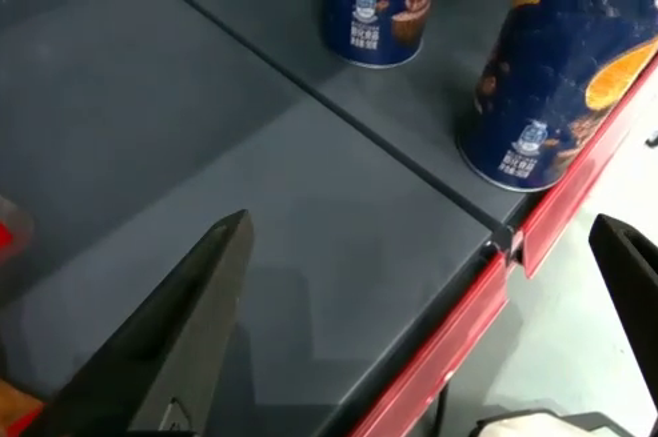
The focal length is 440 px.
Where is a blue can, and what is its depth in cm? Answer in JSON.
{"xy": [574, 48], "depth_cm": 17.8}
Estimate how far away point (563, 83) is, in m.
0.19
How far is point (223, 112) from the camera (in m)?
0.25
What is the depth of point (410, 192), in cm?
23.9
